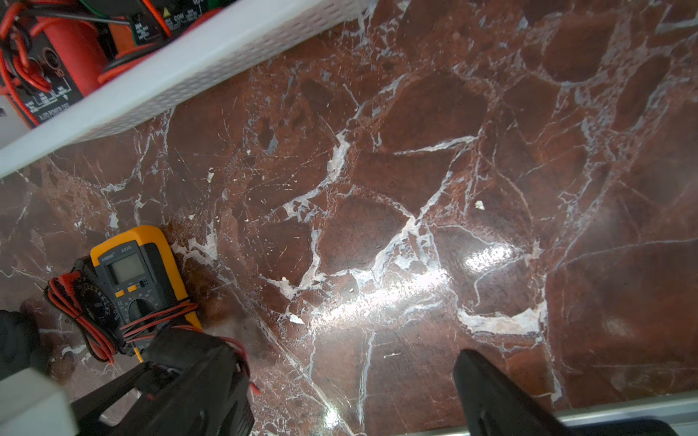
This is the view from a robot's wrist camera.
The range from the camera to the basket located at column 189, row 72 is 108 mm.
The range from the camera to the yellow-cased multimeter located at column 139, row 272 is 256 mm.
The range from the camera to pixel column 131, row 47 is 186 mm.
